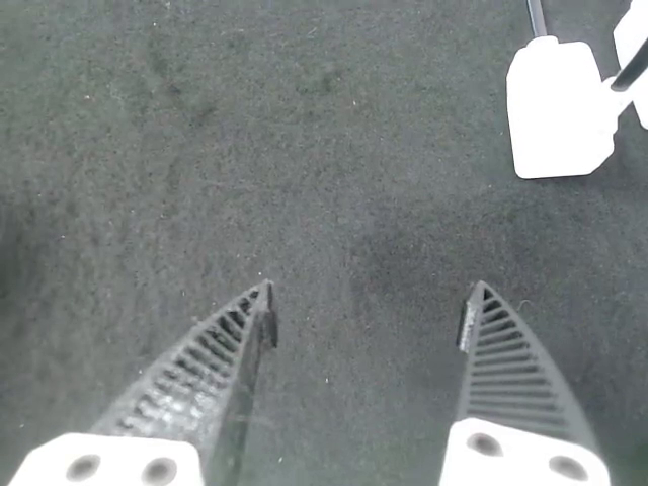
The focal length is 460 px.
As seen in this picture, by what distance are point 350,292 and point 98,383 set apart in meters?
0.104

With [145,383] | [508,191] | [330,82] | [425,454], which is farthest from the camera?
[330,82]

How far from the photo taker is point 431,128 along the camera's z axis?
0.634ft

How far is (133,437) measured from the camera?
7.9 centimetres

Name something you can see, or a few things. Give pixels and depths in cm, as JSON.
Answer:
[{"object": "white outlet block", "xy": [559, 106], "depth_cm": 16.6}]

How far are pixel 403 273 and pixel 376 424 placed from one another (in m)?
0.056

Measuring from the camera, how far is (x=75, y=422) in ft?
0.579

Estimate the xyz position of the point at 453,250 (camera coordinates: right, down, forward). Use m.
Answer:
(0.052, 0.006, 0.178)

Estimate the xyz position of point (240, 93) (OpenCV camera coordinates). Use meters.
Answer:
(-0.035, -0.065, 0.209)

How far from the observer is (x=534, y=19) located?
0.202 metres

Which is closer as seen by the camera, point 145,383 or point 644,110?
point 145,383

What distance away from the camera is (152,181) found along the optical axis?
20.2 centimetres

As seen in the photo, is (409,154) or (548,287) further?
(409,154)

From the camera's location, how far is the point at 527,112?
17.6 cm

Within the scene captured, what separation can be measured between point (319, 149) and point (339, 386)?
9.7 cm

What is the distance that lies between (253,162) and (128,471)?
0.144 meters

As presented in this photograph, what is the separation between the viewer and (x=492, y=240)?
177mm

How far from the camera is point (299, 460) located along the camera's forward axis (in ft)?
0.537
